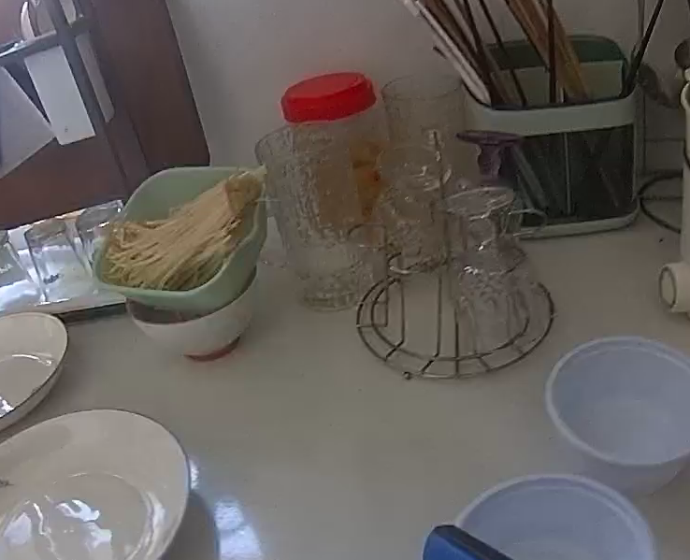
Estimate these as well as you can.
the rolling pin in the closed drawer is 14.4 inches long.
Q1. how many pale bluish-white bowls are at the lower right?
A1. two

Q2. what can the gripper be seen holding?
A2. nothing that can be seen

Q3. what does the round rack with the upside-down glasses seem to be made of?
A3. it looks like it's made of metal wire.

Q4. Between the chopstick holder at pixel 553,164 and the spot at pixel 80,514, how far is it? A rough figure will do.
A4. 516 millimeters

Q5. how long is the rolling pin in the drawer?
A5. 14.4 inches

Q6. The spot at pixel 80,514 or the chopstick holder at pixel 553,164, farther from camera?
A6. the chopstick holder

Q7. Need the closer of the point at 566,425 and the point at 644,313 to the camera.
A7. the point at 566,425

